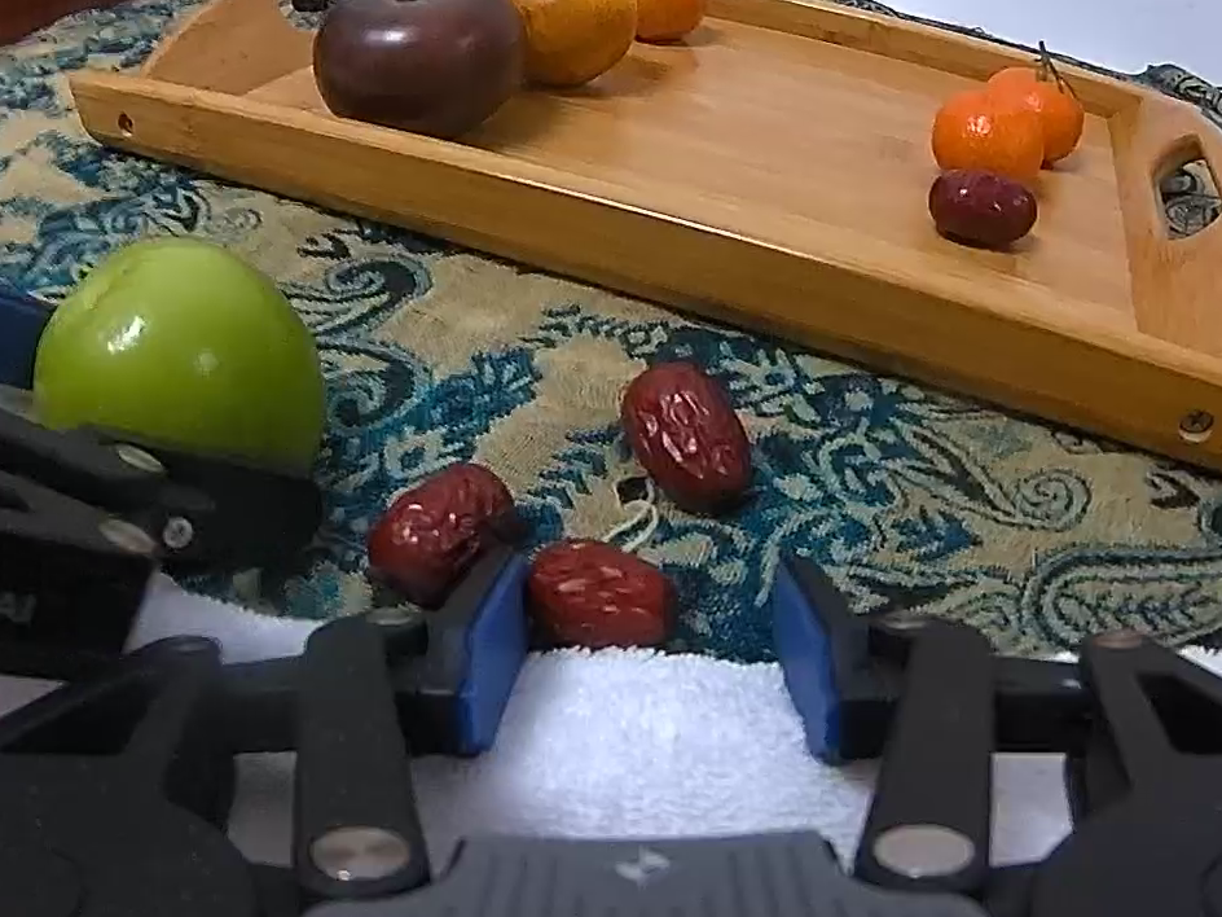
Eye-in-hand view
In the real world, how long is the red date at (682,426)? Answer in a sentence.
It measures roughly 3.2 cm.
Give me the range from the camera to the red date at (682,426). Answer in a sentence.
The camera is 18.5 cm from the red date at (682,426).
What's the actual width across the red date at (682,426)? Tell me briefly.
Best guess: 2.1 cm.
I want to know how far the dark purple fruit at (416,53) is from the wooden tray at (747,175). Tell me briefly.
roughly 10.5 cm
